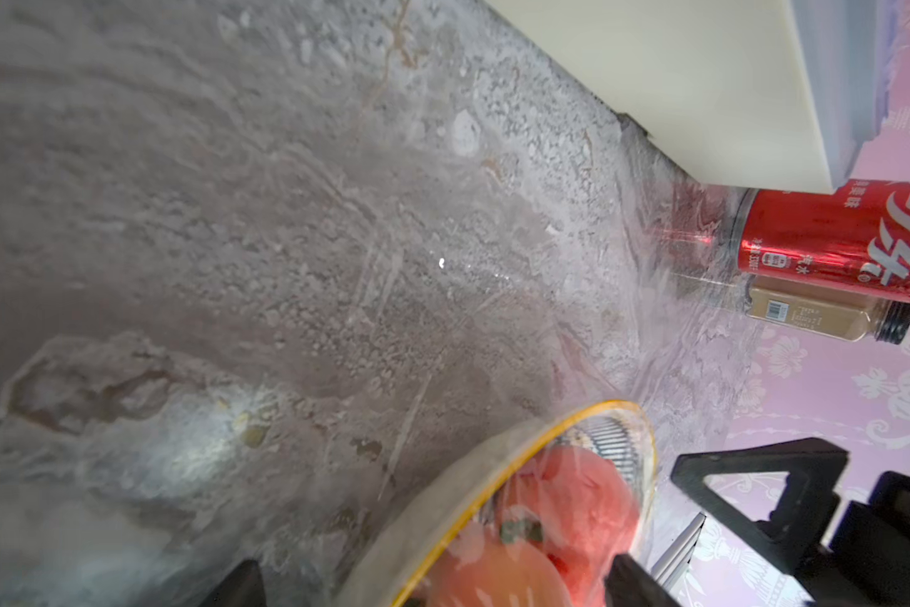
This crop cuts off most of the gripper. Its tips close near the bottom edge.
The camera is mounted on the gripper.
Relative to where the jaws point in the wrist view, the marble at (252, 231) is 2.7 in up.
In the tool frame, the up-or-down offset from the tool line to the red can at (886, 239) is 1.0 in up.
Horizontally, the marble at (252, 231) is offset from the gripper to the left.
The lateral move that lines the hand up with the red can at (886, 239) is 10.3 in to the right.
The approach depth from the fingertips to the red can at (886, 239) is about 7.1 in.
